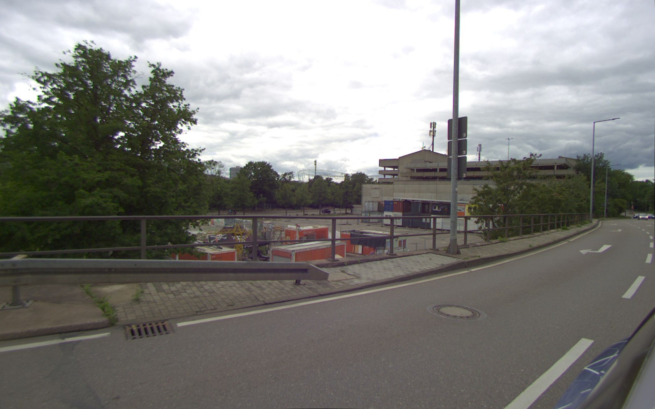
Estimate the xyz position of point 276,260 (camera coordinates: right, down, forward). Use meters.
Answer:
(-3.39, 4.17, 24.51)

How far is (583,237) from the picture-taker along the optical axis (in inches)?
728

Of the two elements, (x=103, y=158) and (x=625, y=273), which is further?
(x=103, y=158)

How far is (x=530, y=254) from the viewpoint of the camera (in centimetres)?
1144

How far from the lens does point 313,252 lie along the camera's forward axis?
81.1 ft

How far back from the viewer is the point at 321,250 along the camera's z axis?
25409mm

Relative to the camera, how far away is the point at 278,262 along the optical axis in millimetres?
24406

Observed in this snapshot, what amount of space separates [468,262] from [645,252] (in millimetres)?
8580

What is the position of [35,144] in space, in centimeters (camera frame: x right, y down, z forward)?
(-1230, -231, 1449)

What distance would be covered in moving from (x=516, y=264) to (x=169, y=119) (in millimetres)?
15021

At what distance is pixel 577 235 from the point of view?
19369mm

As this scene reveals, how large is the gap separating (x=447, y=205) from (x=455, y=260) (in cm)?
6737

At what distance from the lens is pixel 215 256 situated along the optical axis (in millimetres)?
24668

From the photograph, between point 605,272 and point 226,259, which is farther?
point 226,259

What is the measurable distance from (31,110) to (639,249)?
2444 cm

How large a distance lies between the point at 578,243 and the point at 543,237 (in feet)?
4.48

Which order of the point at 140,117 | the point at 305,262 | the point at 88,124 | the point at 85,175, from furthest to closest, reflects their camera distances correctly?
1. the point at 305,262
2. the point at 140,117
3. the point at 88,124
4. the point at 85,175

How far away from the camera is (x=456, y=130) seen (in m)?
9.66

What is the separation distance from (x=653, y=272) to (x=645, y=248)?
6942mm

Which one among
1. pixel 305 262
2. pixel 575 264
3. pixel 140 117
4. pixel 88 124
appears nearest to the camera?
pixel 575 264

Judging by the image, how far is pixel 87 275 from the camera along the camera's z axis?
42.0 feet

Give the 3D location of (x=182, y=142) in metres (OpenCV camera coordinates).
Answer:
(-7.12, -2.83, 17.11)

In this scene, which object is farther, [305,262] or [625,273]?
[305,262]
